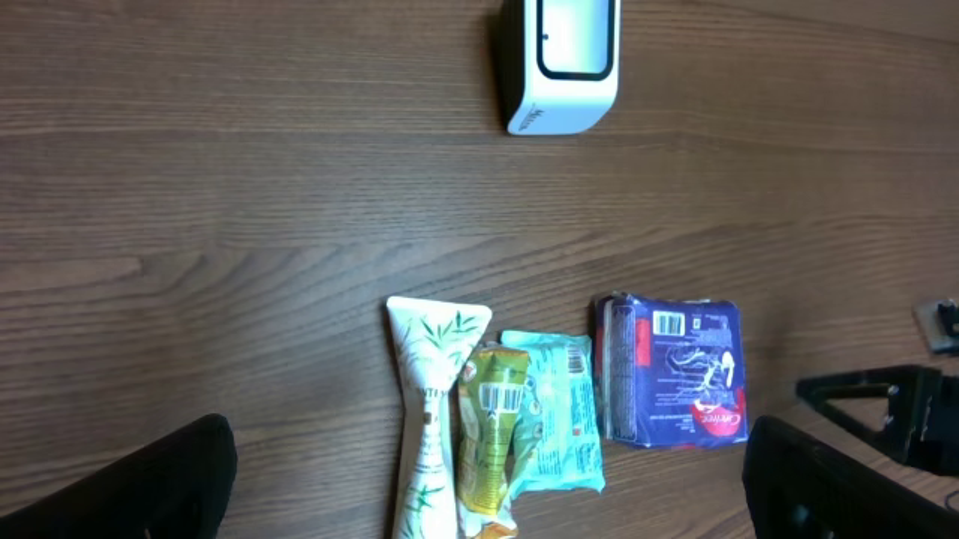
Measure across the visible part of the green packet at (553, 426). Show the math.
Real span ≈ 12.0 cm
Edges: (548, 335), (557, 489)
Apparent span = sqrt((557 - 548)^2 + (489 - 335)^2) = 154 px
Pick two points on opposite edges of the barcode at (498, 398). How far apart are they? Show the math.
Real span ≈ 2.9 cm
Edges: (480, 398), (520, 398)
Apparent span = 520 - 480 = 40 px
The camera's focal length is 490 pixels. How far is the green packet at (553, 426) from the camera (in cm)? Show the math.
Distance from the camera = focal length * real span / apparent span = 490 * 12.0 / 154 = 38.2 cm
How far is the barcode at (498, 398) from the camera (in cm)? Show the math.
Distance from the camera = focal length * real span / apparent span = 490 * 2.9 / 40 = 35.5 cm
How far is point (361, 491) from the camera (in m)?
0.36
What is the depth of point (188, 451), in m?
0.08
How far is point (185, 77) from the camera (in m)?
0.35
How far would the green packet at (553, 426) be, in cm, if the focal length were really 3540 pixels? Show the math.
Distance from the camera = focal length * real span / apparent span = 3540 * 12.0 / 154 = 275.8 cm
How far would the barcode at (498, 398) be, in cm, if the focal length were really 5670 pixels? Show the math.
Distance from the camera = focal length * real span / apparent span = 5670 * 2.9 / 40 = 411.1 cm
